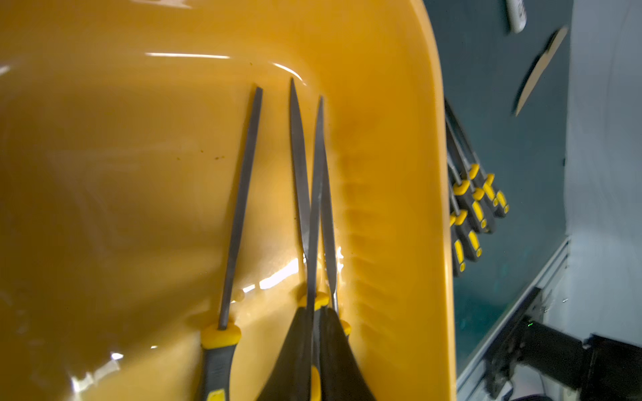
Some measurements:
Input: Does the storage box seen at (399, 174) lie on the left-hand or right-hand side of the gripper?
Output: right
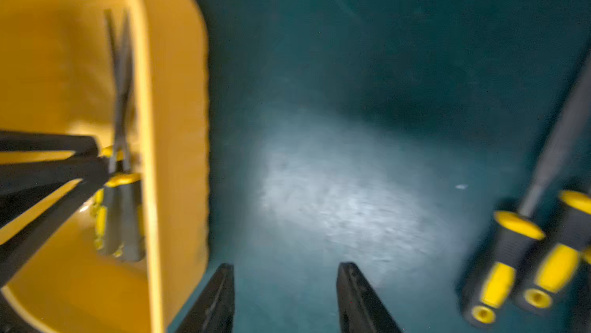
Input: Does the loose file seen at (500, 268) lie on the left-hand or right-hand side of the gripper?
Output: right
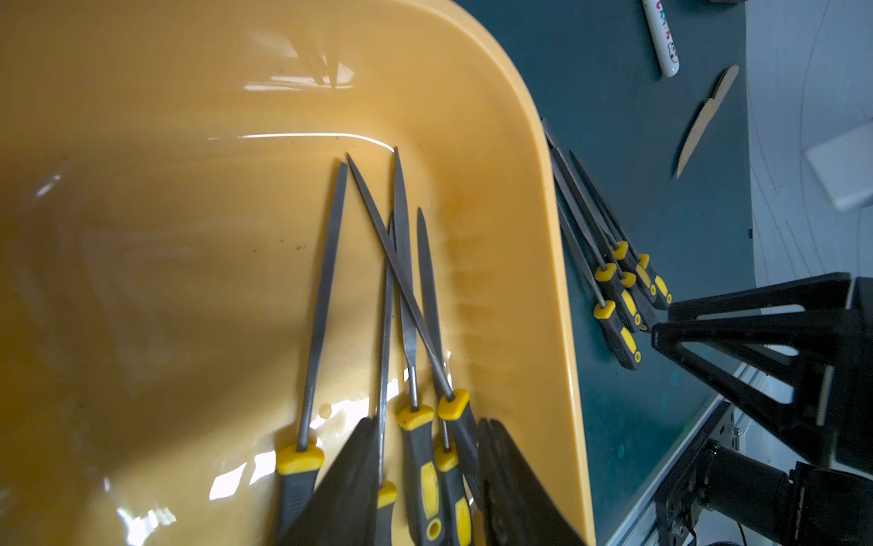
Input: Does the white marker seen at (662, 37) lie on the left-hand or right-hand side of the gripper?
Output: right
